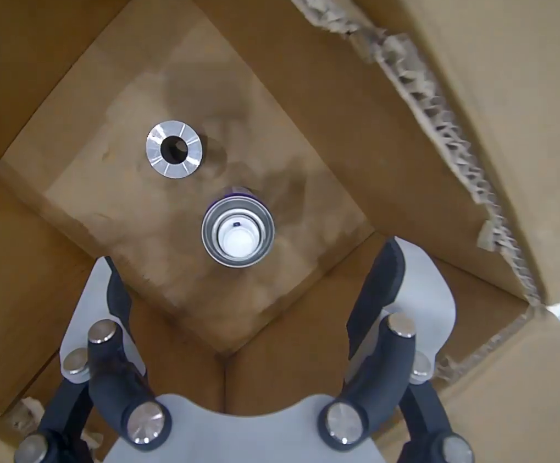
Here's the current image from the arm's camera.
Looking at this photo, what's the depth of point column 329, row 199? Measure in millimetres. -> about 264 mm
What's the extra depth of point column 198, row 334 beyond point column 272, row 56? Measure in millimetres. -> about 113 mm
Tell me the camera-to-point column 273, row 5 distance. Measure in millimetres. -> about 116 mm
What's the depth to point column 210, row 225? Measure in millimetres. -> about 145 mm
